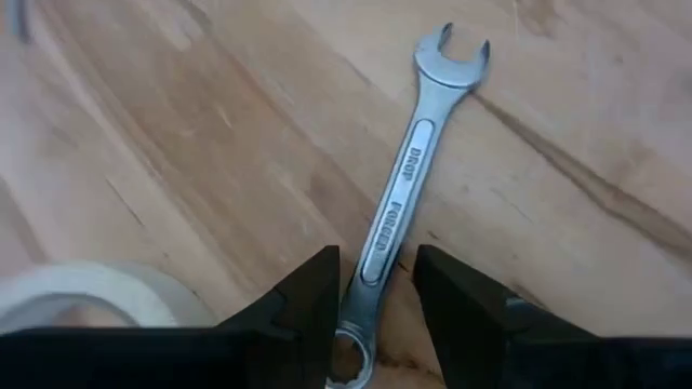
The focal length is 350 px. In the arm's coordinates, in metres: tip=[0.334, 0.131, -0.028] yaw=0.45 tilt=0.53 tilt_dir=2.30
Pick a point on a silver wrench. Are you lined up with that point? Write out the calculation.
Silver wrench: at (410, 211)
Going straight down, the gripper lands at: (381, 255)
Offset right in the image ~ 0.008 m
Offset up in the image ~ 0.012 m
Image right, in the arm's axes = (cos(yaw), sin(yaw)) = (cos(0.45), sin(0.45)) = (0.900, 0.435)
Image up, in the arm's axes = (-sin(yaw), cos(yaw)) = (-0.435, 0.900)
Move = offset right * image right + offset up * image up = 0.008 * (0.900, 0.435) + 0.012 * (-0.435, 0.900) = (0.002, 0.014) m
Goal = tip + move = (0.334, 0.131) + (0.002, 0.014) = (0.336, 0.145) m
Length of the move = sqrt(0.002**2 + 0.014**2) = 0.014 m
Lined up (within 0.02 m)? 0.014 < 0.02, so yes
